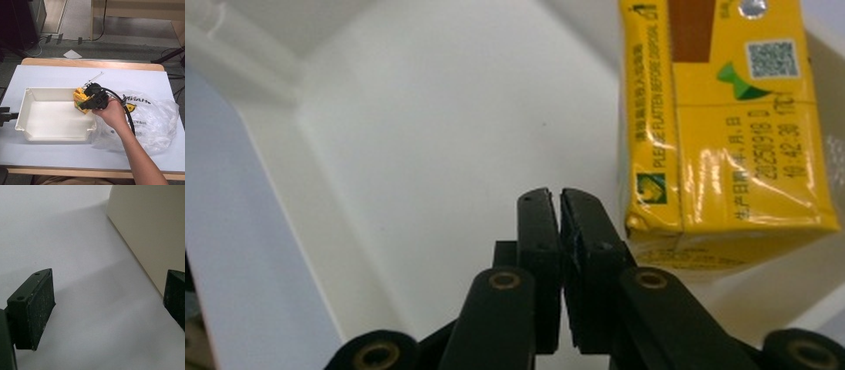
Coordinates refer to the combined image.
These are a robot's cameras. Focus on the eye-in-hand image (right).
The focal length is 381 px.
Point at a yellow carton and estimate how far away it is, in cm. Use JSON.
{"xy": [723, 132], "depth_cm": 9.4}
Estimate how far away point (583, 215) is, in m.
0.091
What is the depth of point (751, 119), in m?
0.094
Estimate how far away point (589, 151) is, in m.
0.198
